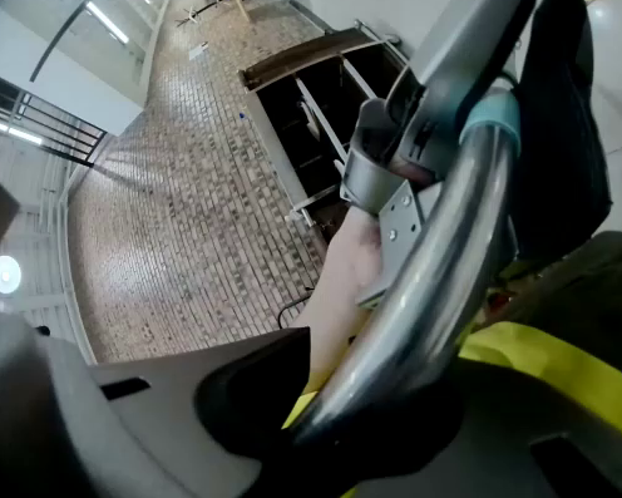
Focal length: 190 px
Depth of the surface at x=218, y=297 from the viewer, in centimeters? Around 133 cm
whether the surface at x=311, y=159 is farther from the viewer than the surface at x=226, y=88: No
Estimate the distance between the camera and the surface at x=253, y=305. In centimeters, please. Around 128 cm
